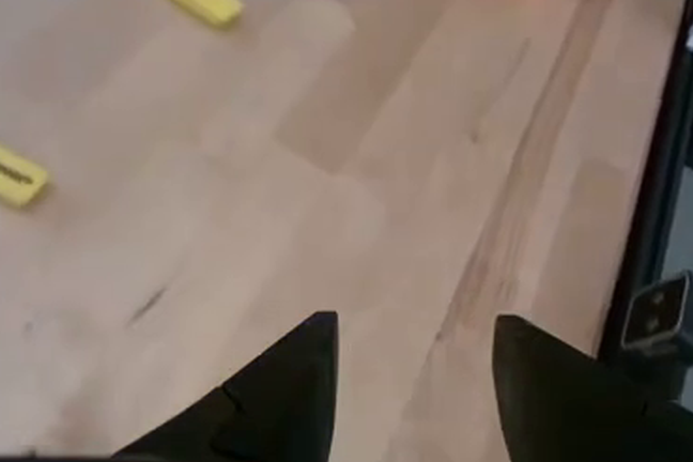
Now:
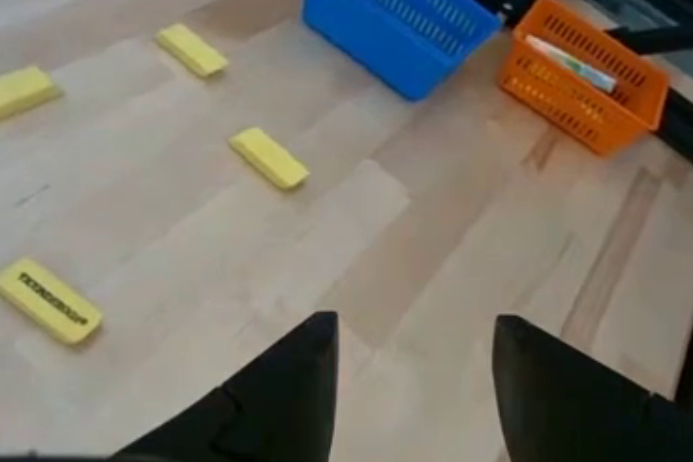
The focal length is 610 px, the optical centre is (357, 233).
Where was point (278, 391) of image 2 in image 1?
on the gripper
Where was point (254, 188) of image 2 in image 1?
[186, 28]
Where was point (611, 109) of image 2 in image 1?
out of view
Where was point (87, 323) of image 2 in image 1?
[33, 183]
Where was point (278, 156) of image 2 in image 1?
out of view
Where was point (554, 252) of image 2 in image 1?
[511, 61]
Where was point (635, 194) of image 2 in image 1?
out of view
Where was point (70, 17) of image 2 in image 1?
out of view
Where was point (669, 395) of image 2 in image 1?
[632, 187]
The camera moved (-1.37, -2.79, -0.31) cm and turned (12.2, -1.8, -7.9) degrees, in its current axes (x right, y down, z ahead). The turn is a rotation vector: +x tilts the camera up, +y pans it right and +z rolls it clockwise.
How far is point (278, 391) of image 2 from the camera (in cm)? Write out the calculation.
In image 1: it moves with the camera, so can't triangulate
Estimated depth ~ 7.4 cm
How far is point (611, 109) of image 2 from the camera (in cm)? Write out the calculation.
In image 1: out of view, so can't triangulate
Estimated depth ~ 55.0 cm
